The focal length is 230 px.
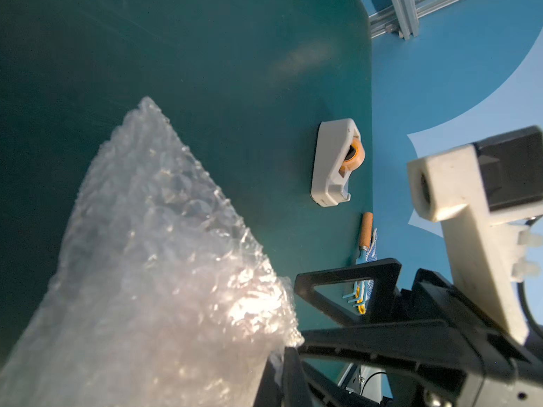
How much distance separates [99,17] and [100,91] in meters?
0.04

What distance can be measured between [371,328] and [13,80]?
0.20 metres

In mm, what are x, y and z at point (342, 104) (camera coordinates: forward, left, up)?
(410, -127, 163)

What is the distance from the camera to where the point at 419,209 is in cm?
11.8

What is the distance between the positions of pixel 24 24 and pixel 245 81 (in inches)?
5.69

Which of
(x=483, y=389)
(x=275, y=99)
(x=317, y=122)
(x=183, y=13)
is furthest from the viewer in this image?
(x=317, y=122)

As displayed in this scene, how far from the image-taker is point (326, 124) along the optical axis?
0.34 m

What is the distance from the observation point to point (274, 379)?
0.07m

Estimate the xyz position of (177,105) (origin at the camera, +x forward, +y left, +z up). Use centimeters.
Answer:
(17.4, 6.7, 6.6)

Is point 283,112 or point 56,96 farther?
point 283,112

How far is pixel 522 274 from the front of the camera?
9.3cm

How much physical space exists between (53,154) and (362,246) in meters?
0.47

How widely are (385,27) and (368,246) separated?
1.553ft

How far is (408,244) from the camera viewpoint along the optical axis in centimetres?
56.4

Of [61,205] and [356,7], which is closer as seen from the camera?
[61,205]

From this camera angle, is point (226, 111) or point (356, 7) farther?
point (356, 7)

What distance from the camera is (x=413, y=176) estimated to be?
11.7 centimetres

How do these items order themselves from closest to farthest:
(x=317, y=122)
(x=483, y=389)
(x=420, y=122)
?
(x=483, y=389) → (x=317, y=122) → (x=420, y=122)

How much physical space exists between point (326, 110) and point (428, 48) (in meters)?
0.37

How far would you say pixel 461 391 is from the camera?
79mm

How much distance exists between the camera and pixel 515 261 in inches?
3.68

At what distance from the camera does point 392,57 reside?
54.9cm

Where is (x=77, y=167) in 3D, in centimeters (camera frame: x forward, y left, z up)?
(13.2, 10.3, 1.8)
